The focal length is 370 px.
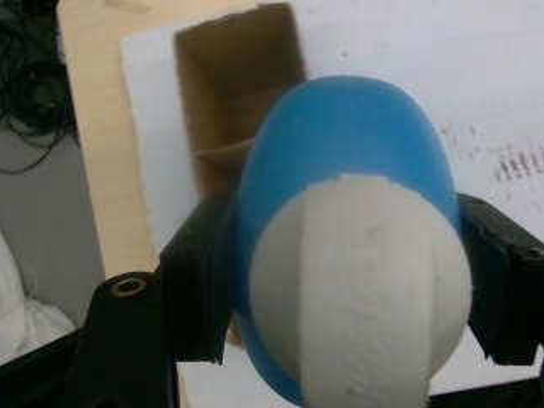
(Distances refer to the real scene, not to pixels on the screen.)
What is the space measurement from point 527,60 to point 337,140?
451 mm

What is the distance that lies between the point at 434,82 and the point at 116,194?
0.412m

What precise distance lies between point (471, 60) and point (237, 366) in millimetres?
452

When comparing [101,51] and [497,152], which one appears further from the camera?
[101,51]

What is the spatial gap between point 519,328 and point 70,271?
4.193 feet

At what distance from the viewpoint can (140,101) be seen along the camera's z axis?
1.552ft

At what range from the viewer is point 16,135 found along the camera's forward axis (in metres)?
1.214

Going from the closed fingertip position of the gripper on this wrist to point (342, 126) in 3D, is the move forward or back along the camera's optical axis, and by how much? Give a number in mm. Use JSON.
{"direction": "back", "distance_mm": 31}

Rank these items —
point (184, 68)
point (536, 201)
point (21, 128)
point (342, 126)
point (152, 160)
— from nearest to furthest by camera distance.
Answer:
1. point (342, 126)
2. point (184, 68)
3. point (536, 201)
4. point (152, 160)
5. point (21, 128)

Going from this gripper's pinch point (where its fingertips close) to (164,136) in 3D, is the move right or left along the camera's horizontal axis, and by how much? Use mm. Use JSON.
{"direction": "left", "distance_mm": 152}

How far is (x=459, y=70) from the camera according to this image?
40.9 centimetres

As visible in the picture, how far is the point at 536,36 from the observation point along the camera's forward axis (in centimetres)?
39.6

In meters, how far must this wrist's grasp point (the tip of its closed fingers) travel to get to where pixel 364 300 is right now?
0.058

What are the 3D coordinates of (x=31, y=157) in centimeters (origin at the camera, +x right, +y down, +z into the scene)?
(-74.5, -14.6, 120.0)

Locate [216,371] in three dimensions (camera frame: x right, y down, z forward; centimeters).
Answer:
(-6.5, 20.0, 44.4)

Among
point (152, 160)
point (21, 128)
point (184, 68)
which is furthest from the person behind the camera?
point (21, 128)

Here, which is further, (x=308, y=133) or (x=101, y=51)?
(x=101, y=51)

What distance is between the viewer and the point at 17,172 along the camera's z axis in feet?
3.955

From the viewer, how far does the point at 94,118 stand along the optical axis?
0.489 m

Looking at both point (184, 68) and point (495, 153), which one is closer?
point (184, 68)

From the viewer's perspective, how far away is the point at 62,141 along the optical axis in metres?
1.183

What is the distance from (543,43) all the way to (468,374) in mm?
388

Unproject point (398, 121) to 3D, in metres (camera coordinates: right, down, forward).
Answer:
(0.029, -0.019, 0.083)

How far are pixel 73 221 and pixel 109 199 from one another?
2.574 feet

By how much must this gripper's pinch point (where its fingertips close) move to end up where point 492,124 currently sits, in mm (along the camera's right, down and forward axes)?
(233, -97, 290)

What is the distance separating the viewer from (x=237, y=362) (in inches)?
17.35

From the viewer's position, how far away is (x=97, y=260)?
1142 millimetres
